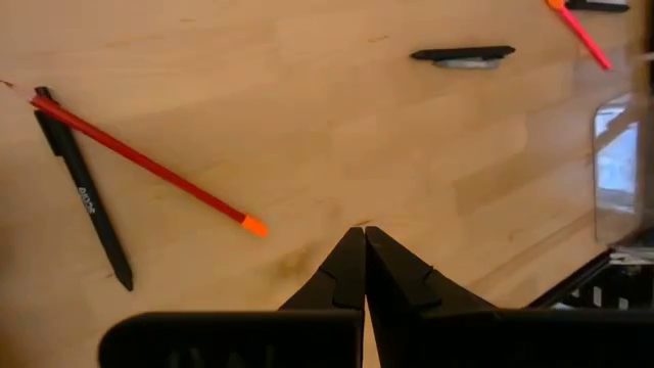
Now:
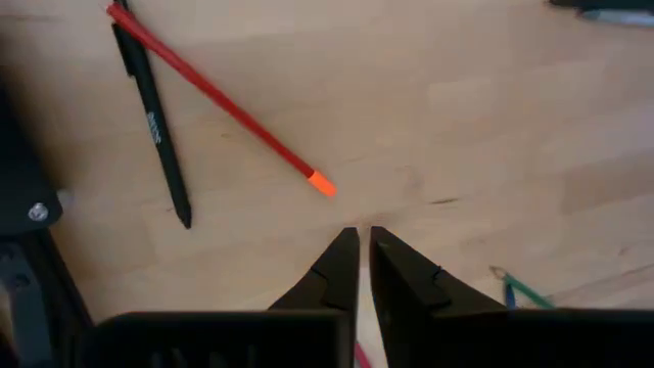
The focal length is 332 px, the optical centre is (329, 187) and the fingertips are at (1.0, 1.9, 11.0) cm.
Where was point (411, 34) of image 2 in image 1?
[308, 90]
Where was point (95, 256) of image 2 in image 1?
[25, 340]
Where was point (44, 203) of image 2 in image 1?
out of view
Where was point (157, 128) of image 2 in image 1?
[90, 200]
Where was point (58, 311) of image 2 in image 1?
out of view
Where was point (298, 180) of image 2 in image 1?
[232, 227]
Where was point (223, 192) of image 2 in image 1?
[162, 250]
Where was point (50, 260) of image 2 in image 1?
out of view
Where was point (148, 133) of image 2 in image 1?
[81, 206]
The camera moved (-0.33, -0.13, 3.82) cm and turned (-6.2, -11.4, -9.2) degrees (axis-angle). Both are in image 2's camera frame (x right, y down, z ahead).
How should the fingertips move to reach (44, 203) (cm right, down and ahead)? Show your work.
In image 1: out of view, so can't triangulate
Depth by eye ≈ 19.2 cm
Right of the camera ≈ -16.7 cm
Down from the camera ≈ 1.0 cm
Offset = (right, down, depth) − fingertips = (-16.7, 1.0, 19.2) − (1.0, 1.9, 11.0) = (-17.7, -0.9, 8.2) cm
Would the fingertips close on that exact spot? no
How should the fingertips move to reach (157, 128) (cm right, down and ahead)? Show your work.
In image 1: (90, 200)
Lens distortion: small, but there's too little parallax to triangulate reliably
Depth by eye ≈ 20.7 cm
Right of the camera = (x − centre x) × depth ÷ focal length = (157 − 329) × 20.7 ÷ 332 = -10.7 cm
Down from the camera = (y − centre y) × depth ÷ focal length = (128 − 187) × 20.7 ÷ 332 = -3.7 cm
Offset = (right, down, depth) − fingertips = (-10.7, -3.7, 20.7) − (1.0, 1.9, 11.0) = (-11.7, -5.6, 9.7) cm
Would the fingertips close on that exact spot? no
